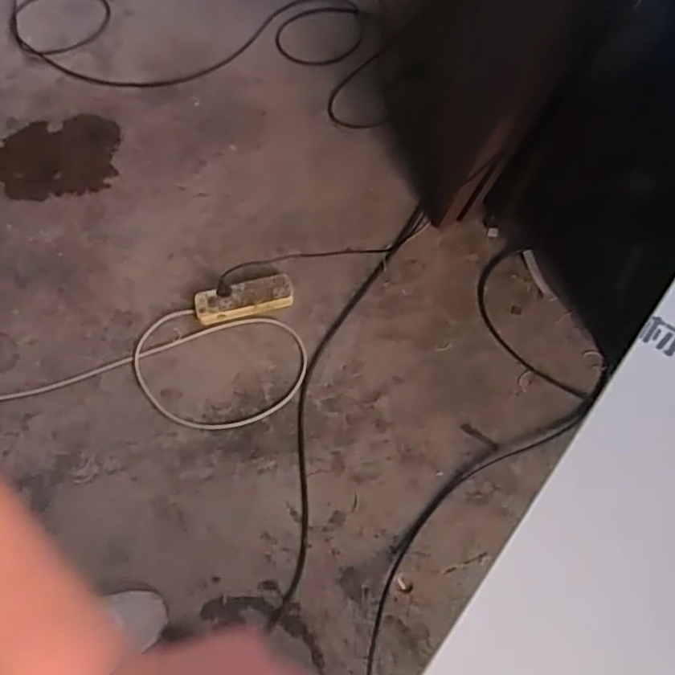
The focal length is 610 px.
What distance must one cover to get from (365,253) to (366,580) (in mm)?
725

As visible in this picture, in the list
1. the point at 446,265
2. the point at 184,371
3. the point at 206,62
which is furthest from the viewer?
the point at 206,62

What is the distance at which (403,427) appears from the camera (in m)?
1.31

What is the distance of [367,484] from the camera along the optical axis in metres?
1.25

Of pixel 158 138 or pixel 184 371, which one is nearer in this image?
pixel 184 371

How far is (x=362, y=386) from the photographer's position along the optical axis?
1.35m

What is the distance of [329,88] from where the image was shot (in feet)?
6.18

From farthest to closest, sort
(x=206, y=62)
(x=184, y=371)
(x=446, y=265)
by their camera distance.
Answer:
(x=206, y=62)
(x=446, y=265)
(x=184, y=371)

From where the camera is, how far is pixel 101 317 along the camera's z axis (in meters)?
1.44

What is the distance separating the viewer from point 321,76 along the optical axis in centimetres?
192.3

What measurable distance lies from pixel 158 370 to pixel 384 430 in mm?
515

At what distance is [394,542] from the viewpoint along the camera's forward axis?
1196mm

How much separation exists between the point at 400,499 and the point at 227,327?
548 millimetres

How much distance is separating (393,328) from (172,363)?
1.660ft

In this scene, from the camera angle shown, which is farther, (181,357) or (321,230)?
(321,230)

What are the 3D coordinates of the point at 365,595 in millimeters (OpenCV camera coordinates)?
(52, 481, 1147)

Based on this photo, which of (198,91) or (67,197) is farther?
(198,91)

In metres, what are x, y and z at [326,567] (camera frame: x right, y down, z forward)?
(-0.021, 0.440, 1.175)

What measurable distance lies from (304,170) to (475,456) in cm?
92.5

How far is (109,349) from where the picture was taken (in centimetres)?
140.0

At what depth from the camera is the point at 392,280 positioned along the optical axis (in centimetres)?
148.9

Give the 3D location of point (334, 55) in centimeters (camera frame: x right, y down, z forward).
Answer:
(-0.9, -89.2, 194.6)

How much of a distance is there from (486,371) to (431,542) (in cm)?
40.8
